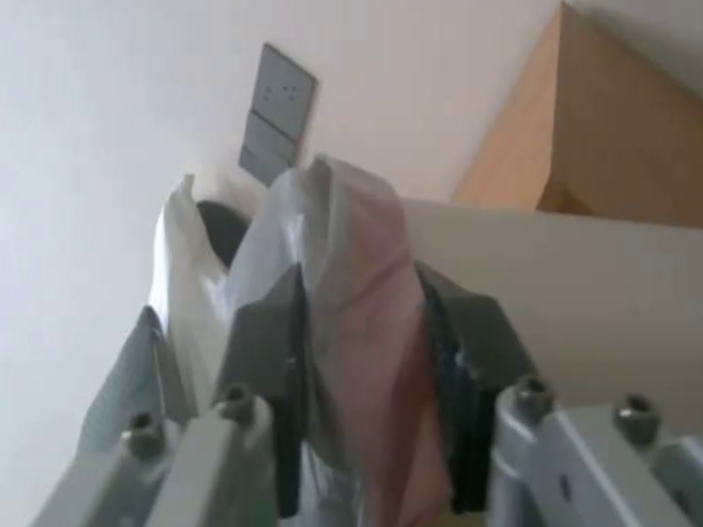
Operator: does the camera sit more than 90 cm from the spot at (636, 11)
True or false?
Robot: False
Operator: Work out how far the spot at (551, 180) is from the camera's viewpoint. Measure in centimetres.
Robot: Depth: 29.6 cm.
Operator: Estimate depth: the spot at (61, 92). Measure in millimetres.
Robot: It's about 845 mm away.
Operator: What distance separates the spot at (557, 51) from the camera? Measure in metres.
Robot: That's 0.443 m.
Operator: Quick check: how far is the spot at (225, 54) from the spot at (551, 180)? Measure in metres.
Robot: 0.554 m
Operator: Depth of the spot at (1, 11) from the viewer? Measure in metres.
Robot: Estimated at 0.820 m.
